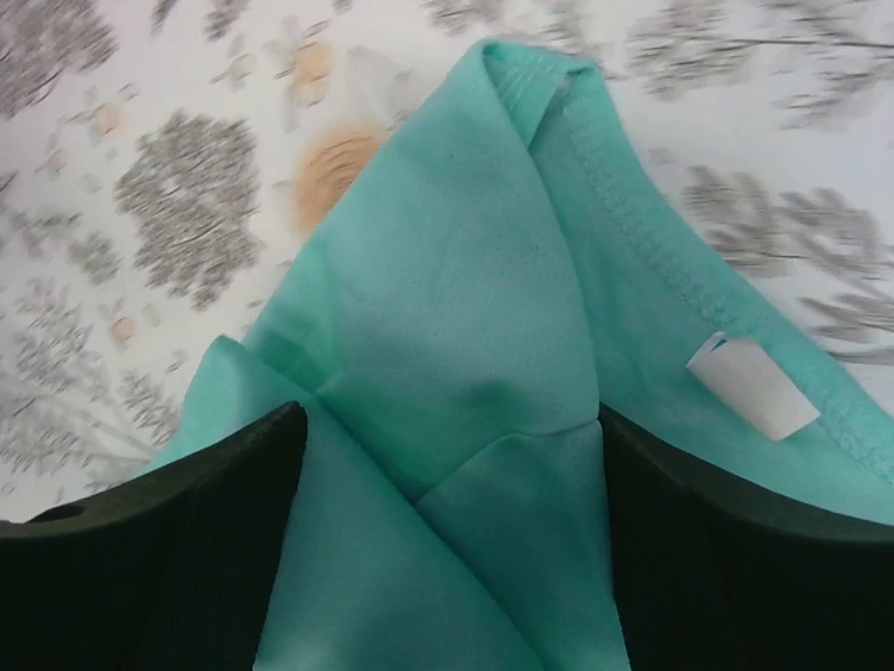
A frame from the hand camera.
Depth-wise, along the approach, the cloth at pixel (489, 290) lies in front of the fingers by 1.3 centimeters.
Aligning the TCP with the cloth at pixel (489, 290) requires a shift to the right.
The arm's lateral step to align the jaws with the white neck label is 7.0 centimeters to the right.
